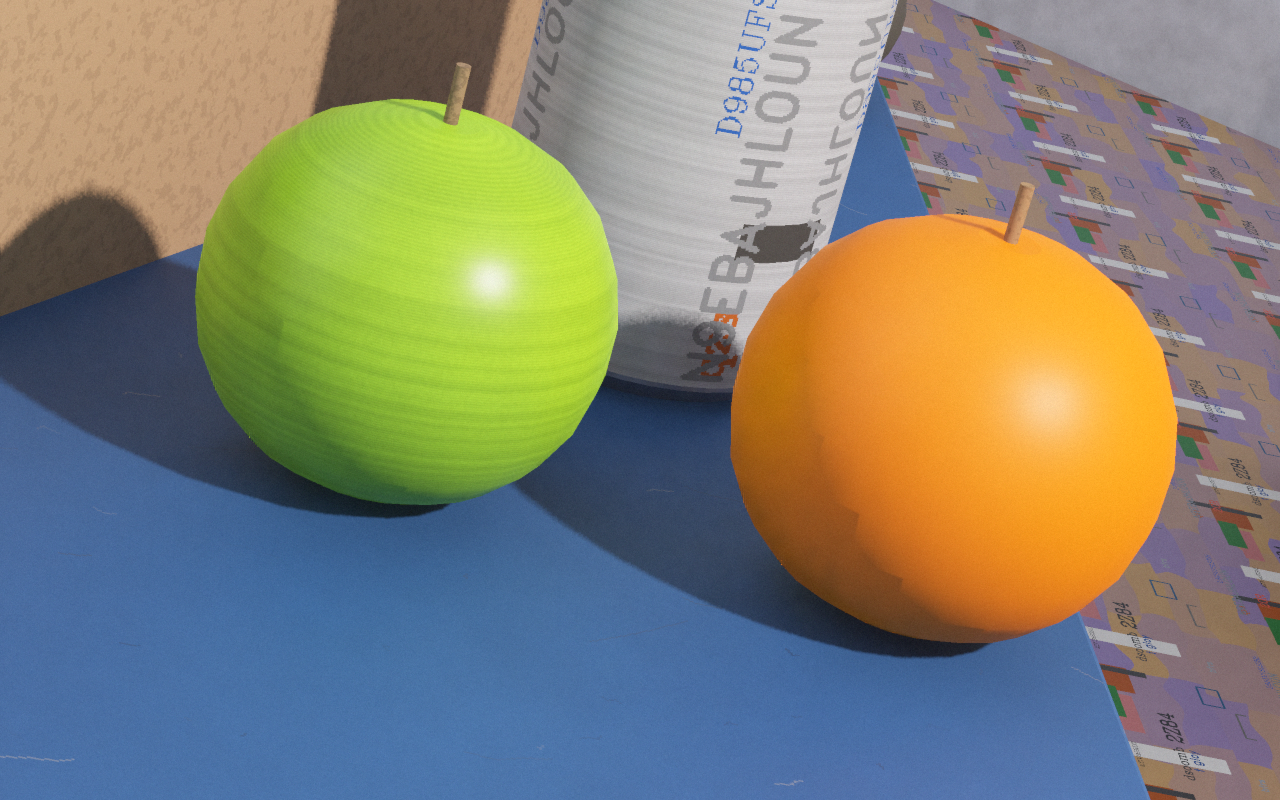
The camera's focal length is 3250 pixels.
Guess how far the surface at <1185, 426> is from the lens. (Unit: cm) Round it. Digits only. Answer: 328
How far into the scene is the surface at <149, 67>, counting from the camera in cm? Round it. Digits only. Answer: 60
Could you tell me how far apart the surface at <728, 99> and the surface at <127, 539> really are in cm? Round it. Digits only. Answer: 15
